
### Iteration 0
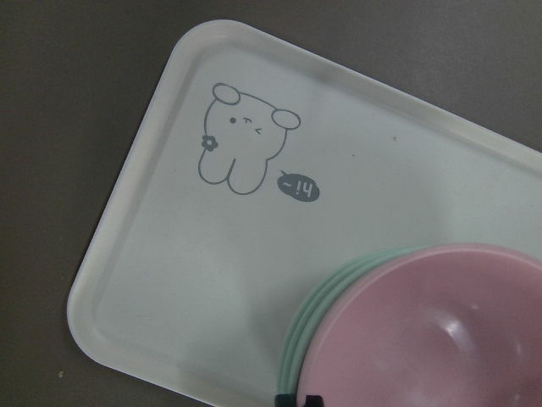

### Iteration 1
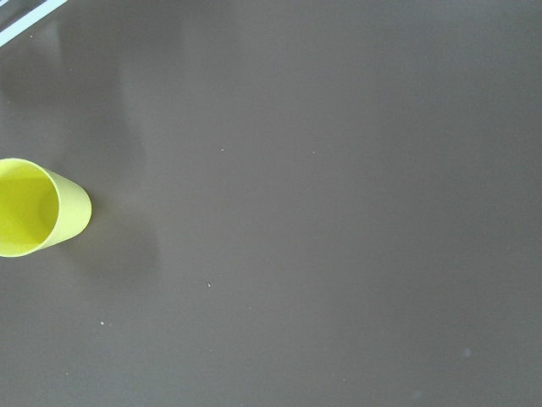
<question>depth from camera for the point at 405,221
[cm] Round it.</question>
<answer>39</answer>
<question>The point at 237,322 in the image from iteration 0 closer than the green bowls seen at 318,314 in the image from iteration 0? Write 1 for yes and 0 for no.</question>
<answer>0</answer>
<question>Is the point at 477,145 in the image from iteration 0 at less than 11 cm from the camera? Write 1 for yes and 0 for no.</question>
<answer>0</answer>
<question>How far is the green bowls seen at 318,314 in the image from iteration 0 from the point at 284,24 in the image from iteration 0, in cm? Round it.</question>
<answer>18</answer>
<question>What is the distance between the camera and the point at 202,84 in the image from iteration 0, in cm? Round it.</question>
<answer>25</answer>
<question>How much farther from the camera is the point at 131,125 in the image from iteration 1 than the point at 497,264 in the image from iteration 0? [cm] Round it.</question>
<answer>20</answer>
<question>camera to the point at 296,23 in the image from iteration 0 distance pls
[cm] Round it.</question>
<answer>26</answer>
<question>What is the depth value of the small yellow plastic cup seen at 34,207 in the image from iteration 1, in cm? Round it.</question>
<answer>37</answer>
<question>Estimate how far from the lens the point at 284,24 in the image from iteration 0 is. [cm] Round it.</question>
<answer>26</answer>
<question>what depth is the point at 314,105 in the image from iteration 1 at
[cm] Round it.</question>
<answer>39</answer>
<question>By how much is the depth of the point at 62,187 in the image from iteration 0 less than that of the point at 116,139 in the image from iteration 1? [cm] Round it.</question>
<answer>14</answer>
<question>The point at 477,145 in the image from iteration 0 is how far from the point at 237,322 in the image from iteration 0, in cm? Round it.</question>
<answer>19</answer>
